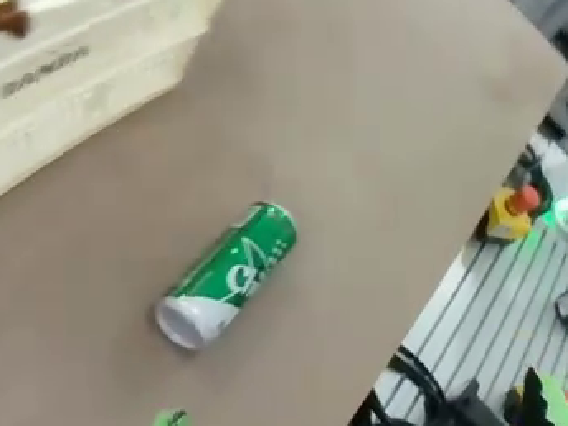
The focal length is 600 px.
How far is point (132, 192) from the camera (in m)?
0.490
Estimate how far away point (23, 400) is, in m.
0.370
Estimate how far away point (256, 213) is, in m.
0.489
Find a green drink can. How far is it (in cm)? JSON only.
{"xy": [200, 306], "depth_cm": 41.9}
